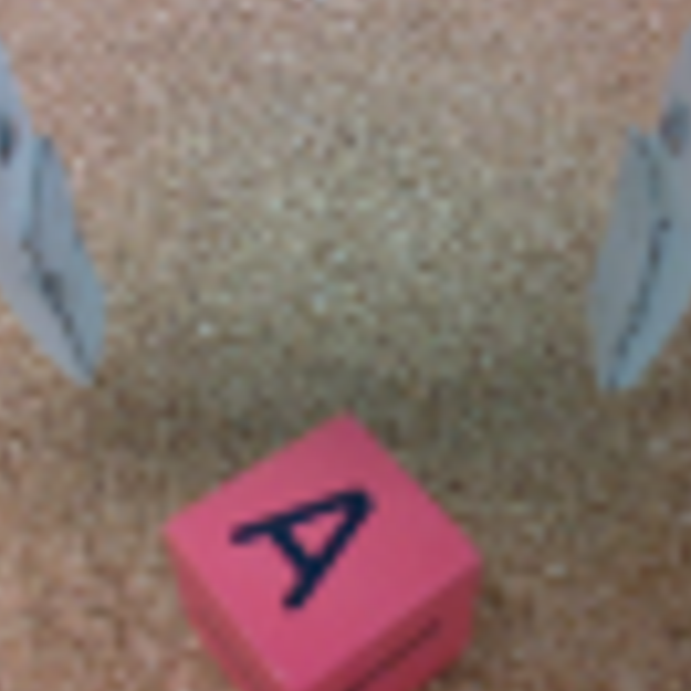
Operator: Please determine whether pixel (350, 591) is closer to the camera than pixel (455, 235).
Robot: Yes
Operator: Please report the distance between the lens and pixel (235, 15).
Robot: 31.8 cm
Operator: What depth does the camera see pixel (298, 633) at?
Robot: 15.7 cm
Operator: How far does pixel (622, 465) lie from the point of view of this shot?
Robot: 21.5 cm
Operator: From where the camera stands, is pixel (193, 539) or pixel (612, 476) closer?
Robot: Pixel (193, 539)
